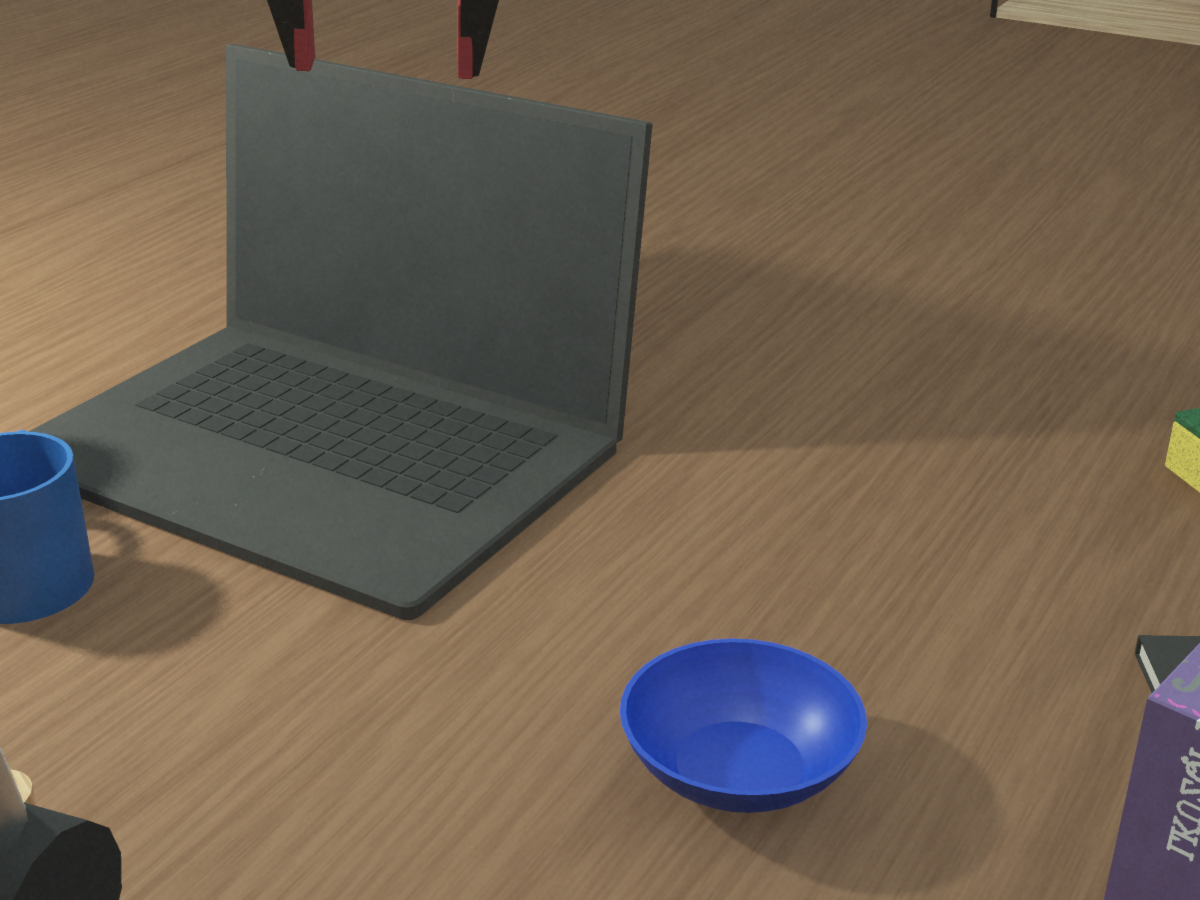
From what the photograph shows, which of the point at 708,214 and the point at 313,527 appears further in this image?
the point at 708,214

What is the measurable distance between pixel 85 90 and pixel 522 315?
0.903m

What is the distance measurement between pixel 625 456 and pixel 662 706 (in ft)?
0.912

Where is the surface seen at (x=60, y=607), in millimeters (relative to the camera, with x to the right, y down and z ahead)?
(-298, 87, 883)

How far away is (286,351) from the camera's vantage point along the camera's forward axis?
114.3cm

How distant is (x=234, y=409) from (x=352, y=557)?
0.669 ft

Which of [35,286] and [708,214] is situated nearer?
[35,286]

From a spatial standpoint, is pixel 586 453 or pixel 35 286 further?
pixel 35 286

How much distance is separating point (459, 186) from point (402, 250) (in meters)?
0.068

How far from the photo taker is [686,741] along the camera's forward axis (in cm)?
78.4

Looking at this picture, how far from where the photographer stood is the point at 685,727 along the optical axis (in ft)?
2.590

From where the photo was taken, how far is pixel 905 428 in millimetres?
1071

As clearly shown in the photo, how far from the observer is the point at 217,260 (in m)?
1.319

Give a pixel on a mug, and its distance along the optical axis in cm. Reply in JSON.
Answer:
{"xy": [40, 528], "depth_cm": 85.6}

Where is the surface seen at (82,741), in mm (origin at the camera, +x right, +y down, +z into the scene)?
(-255, 143, 788)

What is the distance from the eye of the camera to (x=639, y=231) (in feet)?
3.232

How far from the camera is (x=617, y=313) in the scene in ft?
3.297

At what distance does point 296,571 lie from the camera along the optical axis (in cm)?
90.6
